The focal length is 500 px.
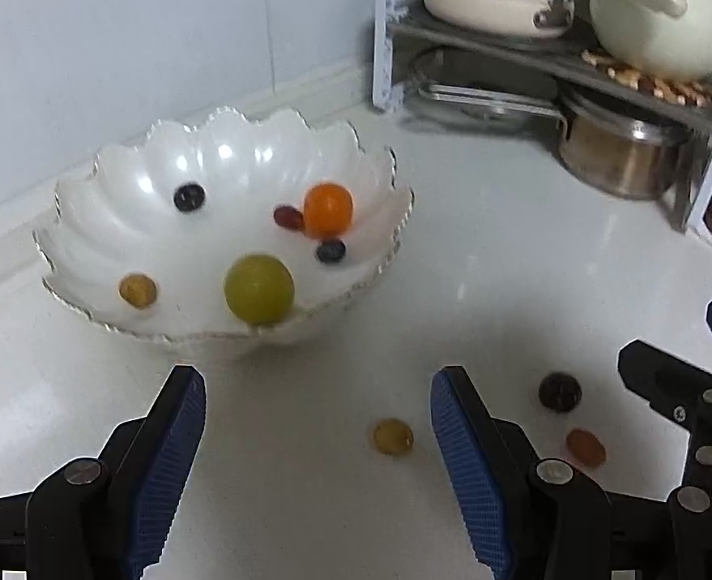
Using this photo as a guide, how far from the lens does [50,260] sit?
30.8 cm

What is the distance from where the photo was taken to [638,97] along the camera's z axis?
1.283 feet

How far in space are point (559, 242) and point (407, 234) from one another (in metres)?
0.143

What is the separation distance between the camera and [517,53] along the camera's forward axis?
442 millimetres

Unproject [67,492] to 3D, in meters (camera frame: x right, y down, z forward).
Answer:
(-0.046, 0.034, 0.067)

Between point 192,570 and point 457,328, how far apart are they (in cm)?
24.2

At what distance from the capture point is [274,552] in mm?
244

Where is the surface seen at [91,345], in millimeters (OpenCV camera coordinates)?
(-197, 45, 336)

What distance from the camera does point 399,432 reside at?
28.1 centimetres

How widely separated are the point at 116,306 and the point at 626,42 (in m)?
0.523

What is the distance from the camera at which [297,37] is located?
0.516 m

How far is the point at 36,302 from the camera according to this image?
36.3cm

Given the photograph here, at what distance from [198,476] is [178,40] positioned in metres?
0.382

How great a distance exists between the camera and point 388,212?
373 mm

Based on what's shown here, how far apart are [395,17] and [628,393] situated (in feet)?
1.499

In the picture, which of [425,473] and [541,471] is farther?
[425,473]

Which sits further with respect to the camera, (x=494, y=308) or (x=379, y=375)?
(x=494, y=308)

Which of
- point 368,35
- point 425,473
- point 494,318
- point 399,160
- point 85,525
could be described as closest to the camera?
point 85,525

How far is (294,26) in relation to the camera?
502mm

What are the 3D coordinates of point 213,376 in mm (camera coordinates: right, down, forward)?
(-95, 60, 325)

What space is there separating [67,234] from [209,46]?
0.236 m

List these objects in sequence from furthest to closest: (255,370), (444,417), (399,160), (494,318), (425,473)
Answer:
(399,160)
(494,318)
(255,370)
(425,473)
(444,417)

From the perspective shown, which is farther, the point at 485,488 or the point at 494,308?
the point at 494,308
